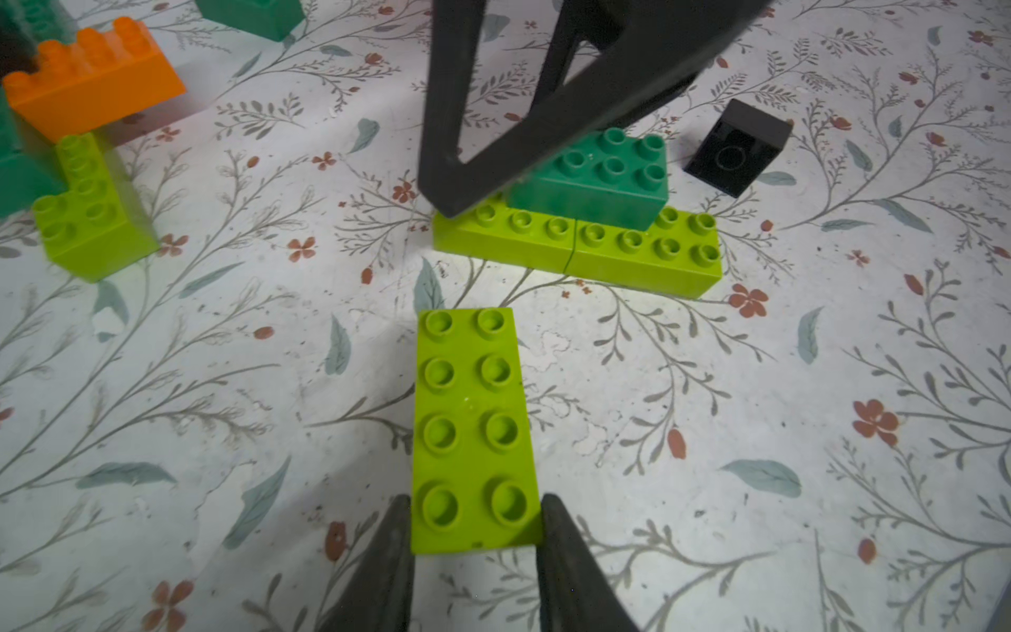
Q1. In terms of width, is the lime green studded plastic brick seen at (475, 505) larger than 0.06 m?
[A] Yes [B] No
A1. B

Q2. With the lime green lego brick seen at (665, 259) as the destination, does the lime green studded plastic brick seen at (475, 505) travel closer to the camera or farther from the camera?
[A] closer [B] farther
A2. B

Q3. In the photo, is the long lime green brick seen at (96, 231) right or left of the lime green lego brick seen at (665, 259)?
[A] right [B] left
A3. B

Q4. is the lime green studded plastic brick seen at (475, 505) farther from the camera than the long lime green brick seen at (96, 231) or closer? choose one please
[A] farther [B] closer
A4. B

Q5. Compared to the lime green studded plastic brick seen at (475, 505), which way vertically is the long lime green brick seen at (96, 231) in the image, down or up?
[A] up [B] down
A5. A

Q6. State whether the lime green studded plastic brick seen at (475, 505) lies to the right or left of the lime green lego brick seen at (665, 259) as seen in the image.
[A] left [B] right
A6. A

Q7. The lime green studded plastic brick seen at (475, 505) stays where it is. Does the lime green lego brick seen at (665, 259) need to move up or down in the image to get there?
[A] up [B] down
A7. B

